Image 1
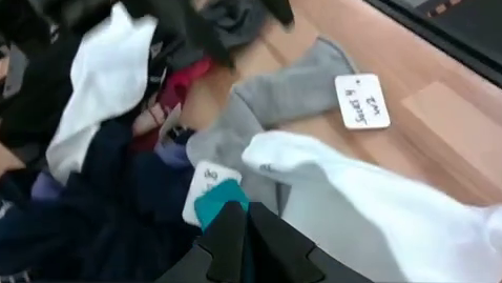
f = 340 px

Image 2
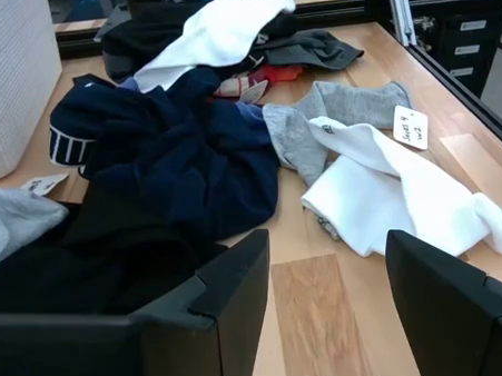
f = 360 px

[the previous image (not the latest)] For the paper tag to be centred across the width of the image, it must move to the left.
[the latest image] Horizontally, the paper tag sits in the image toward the right.
